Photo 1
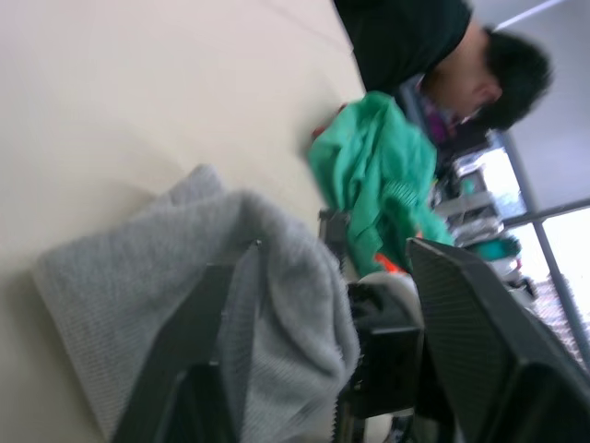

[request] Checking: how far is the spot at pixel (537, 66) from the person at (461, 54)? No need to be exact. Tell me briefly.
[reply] Roughly 0.19 m.
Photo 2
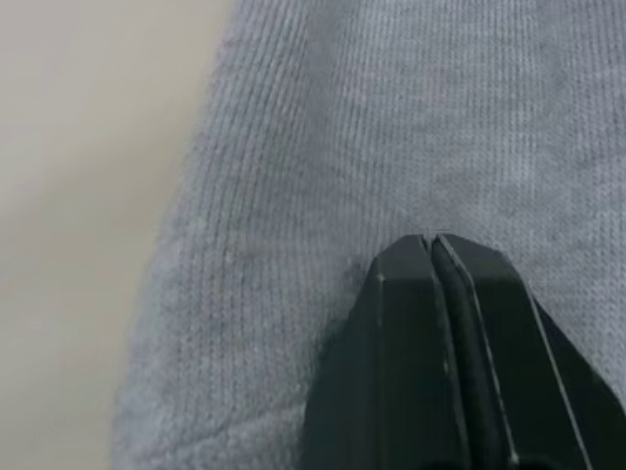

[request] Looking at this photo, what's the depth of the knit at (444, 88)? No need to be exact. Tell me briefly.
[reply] Roughly 0.10 m.
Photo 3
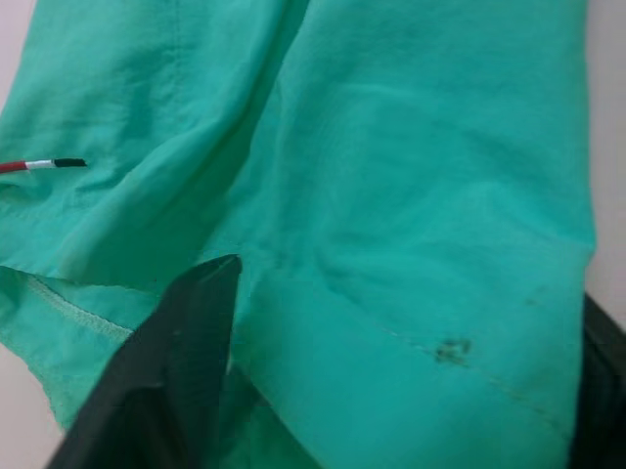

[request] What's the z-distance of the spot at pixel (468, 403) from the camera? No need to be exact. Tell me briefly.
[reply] 0.07 m or so.
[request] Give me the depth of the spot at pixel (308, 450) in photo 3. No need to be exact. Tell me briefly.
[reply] The spot at pixel (308, 450) in photo 3 sits about 0.08 m away.
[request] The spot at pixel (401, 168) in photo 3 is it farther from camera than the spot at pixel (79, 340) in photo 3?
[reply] No
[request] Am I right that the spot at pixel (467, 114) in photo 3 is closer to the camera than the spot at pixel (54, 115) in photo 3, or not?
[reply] Yes
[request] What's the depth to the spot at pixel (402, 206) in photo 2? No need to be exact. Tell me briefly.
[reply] It's about 0.10 m away.
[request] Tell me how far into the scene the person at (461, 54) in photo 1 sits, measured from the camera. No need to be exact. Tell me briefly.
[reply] Approximately 0.92 m.
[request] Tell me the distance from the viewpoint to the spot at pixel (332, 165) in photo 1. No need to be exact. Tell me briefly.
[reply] Roughly 0.30 m from the viewpoint.
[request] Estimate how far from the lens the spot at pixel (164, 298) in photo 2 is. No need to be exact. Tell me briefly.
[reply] Around 0.08 m.
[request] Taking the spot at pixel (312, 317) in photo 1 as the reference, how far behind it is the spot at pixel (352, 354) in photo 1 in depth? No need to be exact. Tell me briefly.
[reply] The spot at pixel (352, 354) in photo 1 is 0.02 m farther back.
